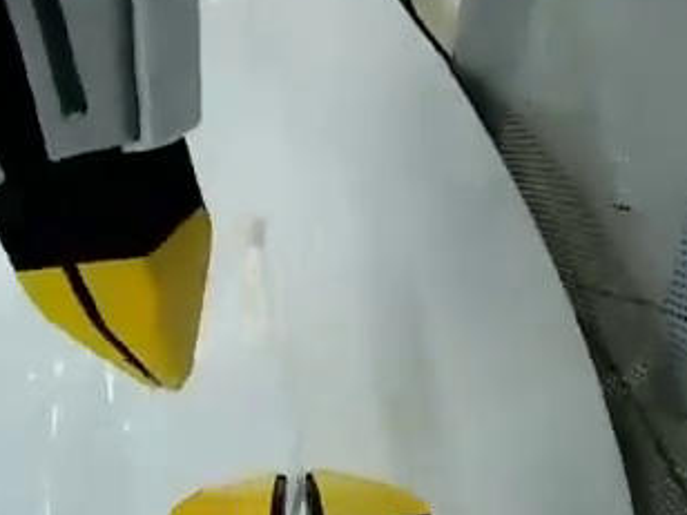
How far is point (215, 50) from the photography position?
38.3cm

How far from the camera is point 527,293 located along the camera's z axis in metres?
0.183

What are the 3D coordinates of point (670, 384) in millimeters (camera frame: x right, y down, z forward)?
(125, 47, 142)

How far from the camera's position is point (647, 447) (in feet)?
0.474

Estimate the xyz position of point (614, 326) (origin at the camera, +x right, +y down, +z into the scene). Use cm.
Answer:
(11.4, 2.8, 17.2)

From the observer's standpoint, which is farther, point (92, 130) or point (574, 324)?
point (574, 324)

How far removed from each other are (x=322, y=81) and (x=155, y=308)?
0.245m

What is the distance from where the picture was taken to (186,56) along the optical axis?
0.239 feet

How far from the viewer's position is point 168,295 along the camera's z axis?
0.092 m

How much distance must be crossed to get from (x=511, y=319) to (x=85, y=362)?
24.2 cm

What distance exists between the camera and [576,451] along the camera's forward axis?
0.146 meters

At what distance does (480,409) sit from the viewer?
168mm

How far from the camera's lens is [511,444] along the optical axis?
0.157m

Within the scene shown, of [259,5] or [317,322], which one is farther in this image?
[259,5]

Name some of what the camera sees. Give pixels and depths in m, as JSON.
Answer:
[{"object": "white table", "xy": [386, 230], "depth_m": 0.223}]

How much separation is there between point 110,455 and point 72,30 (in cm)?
22.9

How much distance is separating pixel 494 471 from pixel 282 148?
212mm

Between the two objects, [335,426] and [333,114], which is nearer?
[335,426]
